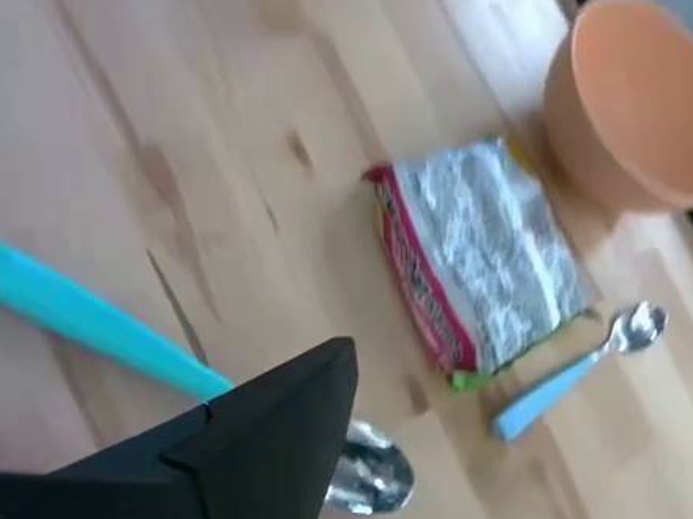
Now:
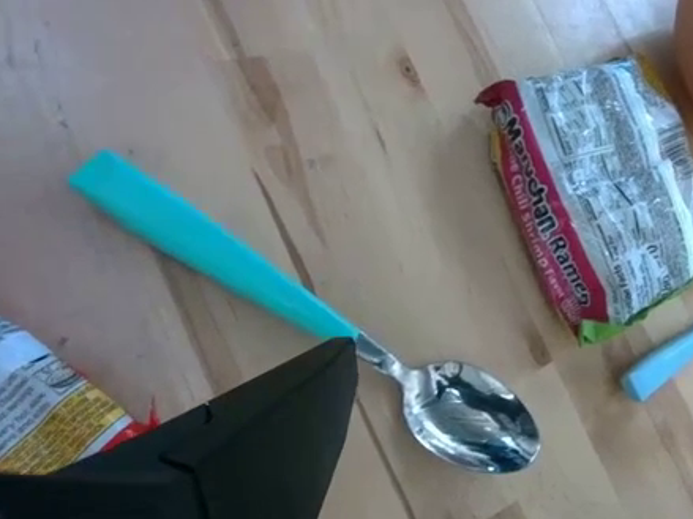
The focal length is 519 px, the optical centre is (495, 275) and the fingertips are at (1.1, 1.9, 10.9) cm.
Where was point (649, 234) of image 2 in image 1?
[512, 295]
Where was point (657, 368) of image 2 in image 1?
[527, 407]
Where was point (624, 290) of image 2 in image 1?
[490, 346]
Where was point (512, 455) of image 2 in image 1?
[384, 496]
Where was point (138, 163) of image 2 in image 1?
[32, 252]
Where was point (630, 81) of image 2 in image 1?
[496, 162]
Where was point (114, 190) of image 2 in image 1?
[7, 281]
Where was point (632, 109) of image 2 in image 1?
[497, 188]
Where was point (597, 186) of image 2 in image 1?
[464, 257]
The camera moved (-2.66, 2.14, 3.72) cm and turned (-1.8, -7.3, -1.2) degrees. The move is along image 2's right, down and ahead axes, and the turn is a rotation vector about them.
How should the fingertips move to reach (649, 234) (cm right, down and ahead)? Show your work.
Same point in image 1: (512, 295)
Lens distortion: small
Without the rotation = (512, 295) rotated by (1.8, 7.3, 1.2) degrees = (579, 280)
Disparity in x = 579 - 649 = -70 px
Pixels from centre = 579 - 495 = 84 px
Depth = (focal length * move right - pixels from centre * move ahead) / disparity = (519 * (-2.66) - 84 * 3.72) / (-70) = (-1380.54 - 312.48) / (-70) = -1693.02 / (-70) = 24.2 cm
Right of the camera = (x - centre x) * depth / focal length = (649 - 495) * 24.2 / 519 = 7.2 cm
Down from the camera = (y - centre y) * depth / focal length = (234 - 275) * 24.2 / 519 = -1.9 cm
From the fingertips = (right, down, depth) - fingertips = (7.2, -1.9, 24.2) - (1.1, 1.9, 10.9) = (6.1, -3.8, 13.3) cm
Between the fingers? no
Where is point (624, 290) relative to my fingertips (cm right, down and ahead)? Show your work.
Same point in image 1: (490, 346)
Lens distortion: small
Without the rotation = (490, 346) rotated by (1.8, 7.3, 1.2) degrees = (555, 330)
Disparity in x = 555 - 624 = -69 px
Pixels from centre = 555 - 495 = 60 px
Depth = (focal length * move right - pixels from centre * move ahead) / disparity = (519 * (-2.66) - 60 * 3.72) / (-69) = (-1380.54 - 223.2) / (-69) = -1603.74 / (-69) = 23.2 cm
Right of the camera = (x - centre x) * depth / focal length = (624 - 495) * 23.2 / 519 = 5.8 cm
Down from the camera = (y - centre y) * depth / focal length = (290 - 275) * 23.2 / 519 = 0.7 cm
From the fingertips = (right, down, depth) - fingertips = (5.8, 0.7, 23.2) - (1.1, 1.9, 10.9) = (4.7, -1.2, 12.3) cm
Between the fingers? no
